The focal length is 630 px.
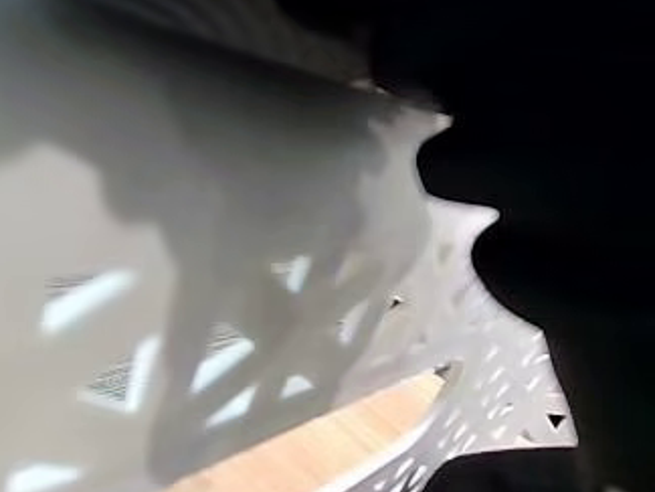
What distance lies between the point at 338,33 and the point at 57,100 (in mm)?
28

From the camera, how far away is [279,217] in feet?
0.269

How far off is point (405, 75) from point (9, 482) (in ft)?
0.187

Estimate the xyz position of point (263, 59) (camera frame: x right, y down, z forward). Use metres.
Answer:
(-0.007, -0.020, 0.072)

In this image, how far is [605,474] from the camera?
70 mm

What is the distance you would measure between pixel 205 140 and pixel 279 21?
16mm

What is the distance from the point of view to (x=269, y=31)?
74mm

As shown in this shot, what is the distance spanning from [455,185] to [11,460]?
5.4cm

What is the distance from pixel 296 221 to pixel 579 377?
39mm

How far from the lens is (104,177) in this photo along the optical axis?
0.061 meters

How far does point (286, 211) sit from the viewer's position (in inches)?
3.23

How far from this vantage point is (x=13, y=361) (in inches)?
2.27

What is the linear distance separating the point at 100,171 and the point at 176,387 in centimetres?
2.9

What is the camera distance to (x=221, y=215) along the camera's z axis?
0.074 m

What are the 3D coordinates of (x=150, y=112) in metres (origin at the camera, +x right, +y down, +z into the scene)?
(-0.017, -0.013, 0.063)

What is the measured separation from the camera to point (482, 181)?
6.4 centimetres

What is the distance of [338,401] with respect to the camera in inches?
4.39

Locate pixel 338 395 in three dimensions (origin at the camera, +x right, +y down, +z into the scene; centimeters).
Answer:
(0.2, 2.7, 11.0)
